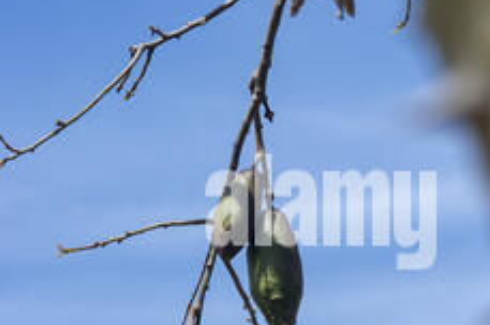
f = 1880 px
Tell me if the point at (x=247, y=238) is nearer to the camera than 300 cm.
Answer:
yes
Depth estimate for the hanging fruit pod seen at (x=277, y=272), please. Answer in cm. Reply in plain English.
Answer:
From the lens, the hanging fruit pod seen at (x=277, y=272) is about 199 cm away.
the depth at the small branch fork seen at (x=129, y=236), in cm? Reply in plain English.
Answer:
From the viewpoint of this photo, the small branch fork seen at (x=129, y=236) is 217 cm away.
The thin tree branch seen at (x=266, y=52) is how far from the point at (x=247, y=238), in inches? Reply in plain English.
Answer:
The 3D distance between the point at (x=247, y=238) and the thin tree branch seen at (x=266, y=52) comes to 8 in.
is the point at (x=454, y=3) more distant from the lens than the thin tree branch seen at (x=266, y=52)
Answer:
no
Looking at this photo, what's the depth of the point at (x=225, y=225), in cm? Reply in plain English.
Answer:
The estimated depth of the point at (x=225, y=225) from the camera is 204 cm.
